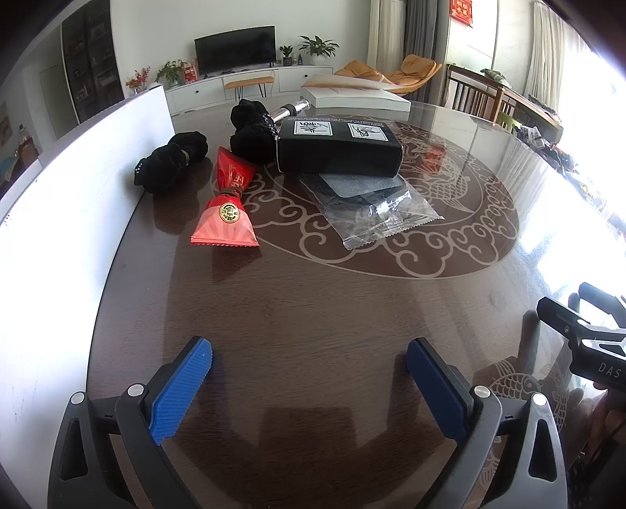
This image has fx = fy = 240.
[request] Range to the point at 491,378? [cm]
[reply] Approx. 10.0cm.
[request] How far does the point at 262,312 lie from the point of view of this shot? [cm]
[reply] Approx. 13.0cm.
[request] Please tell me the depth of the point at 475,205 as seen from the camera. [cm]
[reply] Approx. 19.5cm.
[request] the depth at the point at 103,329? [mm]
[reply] Approx. 119mm.
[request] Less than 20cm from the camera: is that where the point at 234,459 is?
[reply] Yes.
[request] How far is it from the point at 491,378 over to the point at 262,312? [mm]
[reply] Approx. 141mm.
